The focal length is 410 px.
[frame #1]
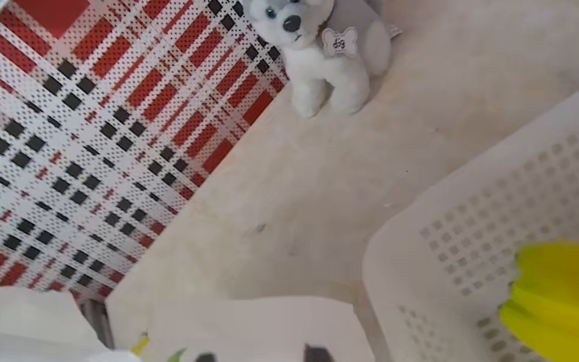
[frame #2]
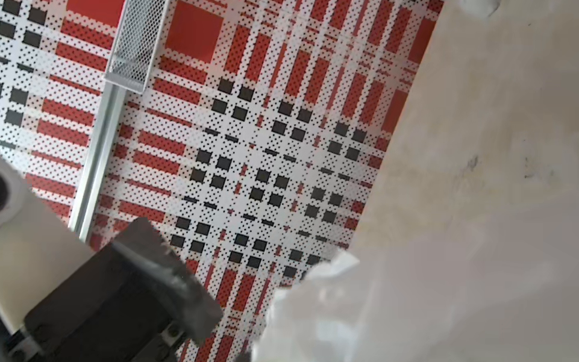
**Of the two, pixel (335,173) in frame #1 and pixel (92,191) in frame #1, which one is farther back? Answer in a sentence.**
Pixel (92,191) in frame #1 is deeper.

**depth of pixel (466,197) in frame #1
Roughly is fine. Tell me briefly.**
Close to 12 inches.

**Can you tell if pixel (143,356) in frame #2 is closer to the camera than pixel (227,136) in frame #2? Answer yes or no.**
Yes

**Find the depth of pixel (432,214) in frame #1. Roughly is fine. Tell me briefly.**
13 inches or so.

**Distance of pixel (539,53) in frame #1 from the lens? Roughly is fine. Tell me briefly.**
Close to 18 inches.

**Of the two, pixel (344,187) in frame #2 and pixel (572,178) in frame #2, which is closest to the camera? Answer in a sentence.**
Pixel (572,178) in frame #2 is in front.

